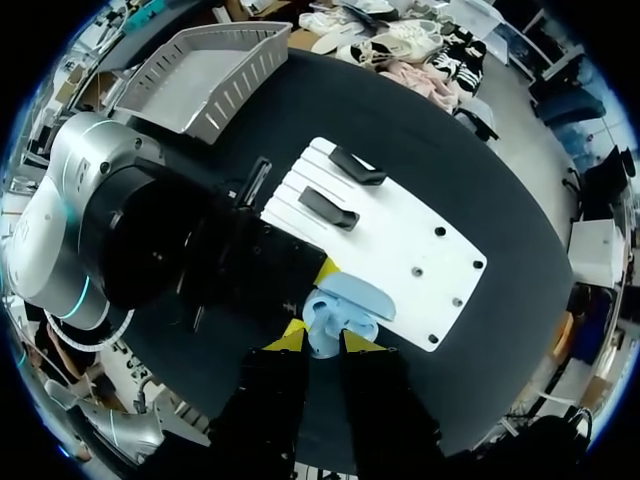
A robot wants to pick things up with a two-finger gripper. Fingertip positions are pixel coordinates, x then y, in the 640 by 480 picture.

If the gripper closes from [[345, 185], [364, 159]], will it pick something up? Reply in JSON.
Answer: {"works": true}

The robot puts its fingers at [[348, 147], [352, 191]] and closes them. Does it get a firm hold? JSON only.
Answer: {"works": true}

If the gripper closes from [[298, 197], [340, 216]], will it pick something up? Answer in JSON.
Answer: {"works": false, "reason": "finger_hits_object"}

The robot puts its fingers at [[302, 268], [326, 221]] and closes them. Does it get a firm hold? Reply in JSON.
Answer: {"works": false, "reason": "finger_hits_object"}

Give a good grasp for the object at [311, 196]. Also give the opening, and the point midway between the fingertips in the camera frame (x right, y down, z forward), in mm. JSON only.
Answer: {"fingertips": [[318, 227], [338, 196]], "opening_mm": 43, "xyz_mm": [4, -45, 239]}

